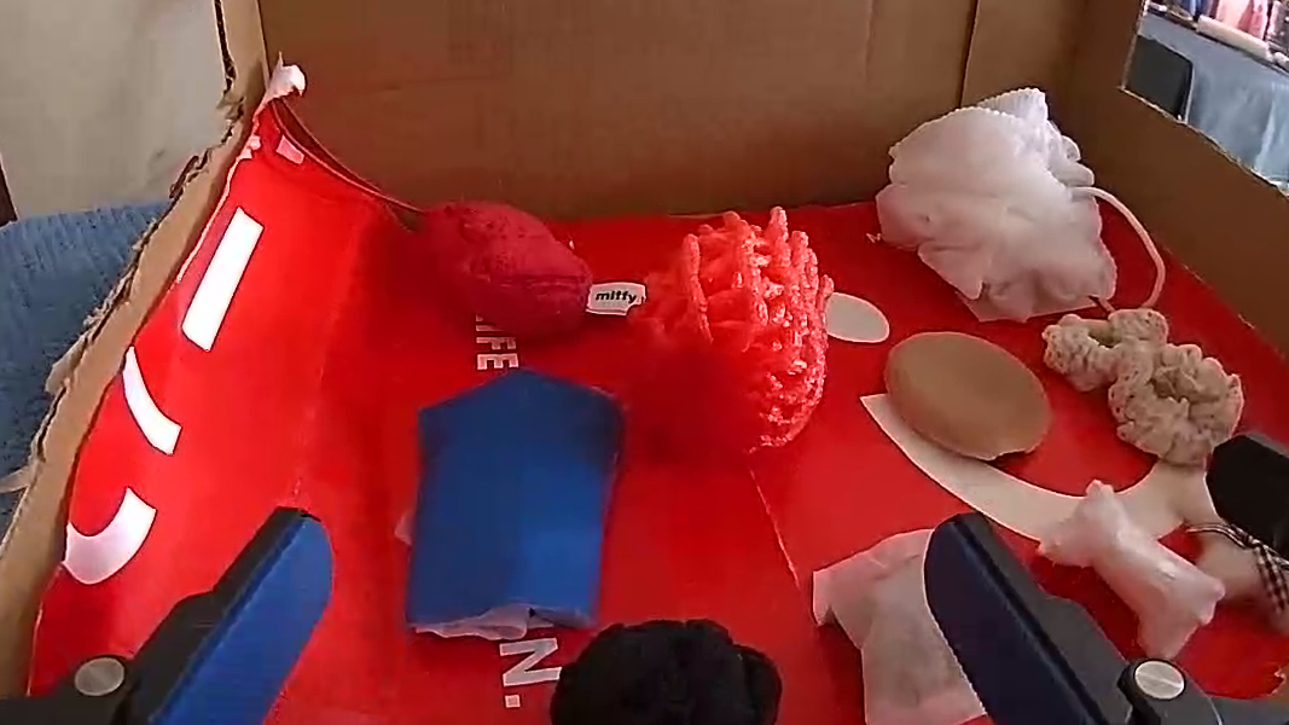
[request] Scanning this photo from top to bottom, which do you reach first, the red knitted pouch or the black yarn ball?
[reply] The red knitted pouch
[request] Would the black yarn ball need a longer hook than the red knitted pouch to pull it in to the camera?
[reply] No
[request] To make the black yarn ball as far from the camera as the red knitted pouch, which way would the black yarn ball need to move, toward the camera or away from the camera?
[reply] Away from the camera
